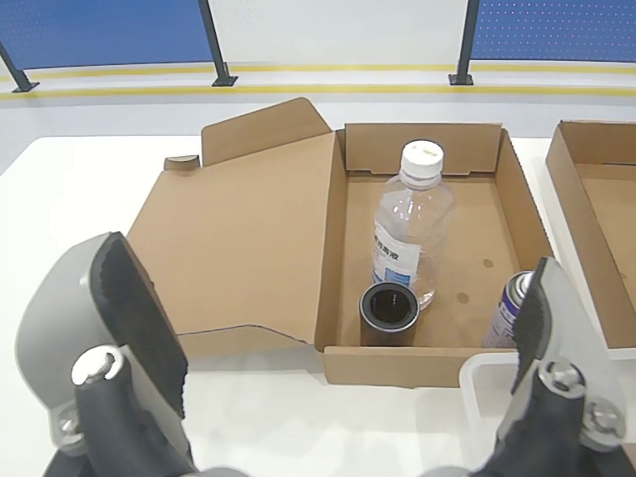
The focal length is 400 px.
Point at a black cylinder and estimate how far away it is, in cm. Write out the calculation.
Pixel: (388, 313)
Opposite edges: (389, 282), (389, 346)
Apparent span = 346 − 282 = 64 px
Actual span ≈ 5.5 cm
Depth = focal length × actual span / apparent span = 400 × 5.5 / 64 = 34.4 cm
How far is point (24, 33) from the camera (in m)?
2.454
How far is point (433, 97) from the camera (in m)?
2.222
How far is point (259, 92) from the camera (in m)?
2.379
